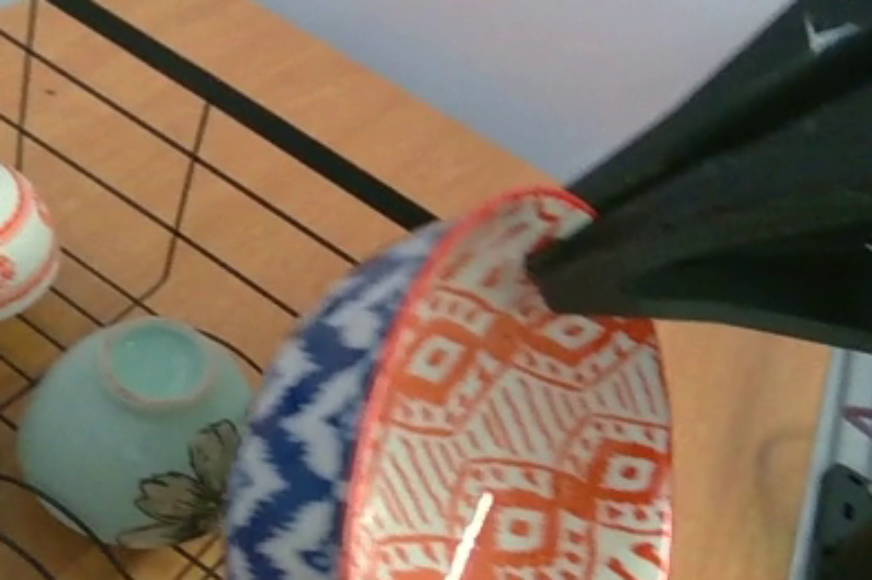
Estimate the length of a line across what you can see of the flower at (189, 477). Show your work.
Real size ~ 5.9 cm
Edges: (162, 545), (210, 426)
Apparent size = sqrt((210 - 162)**2 + (545 - 426)**2) = 128 px
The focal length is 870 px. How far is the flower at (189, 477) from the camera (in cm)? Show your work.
Distance = focal length * real size / apparent size = 870 * 5.9 / 128 = 40.1 cm
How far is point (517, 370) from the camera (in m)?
0.188
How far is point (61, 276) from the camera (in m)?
0.516
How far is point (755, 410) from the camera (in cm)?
63.2
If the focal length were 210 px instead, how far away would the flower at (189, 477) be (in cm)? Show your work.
Distance = focal length * real size / apparent size = 210 * 5.9 / 128 = 9.7 cm
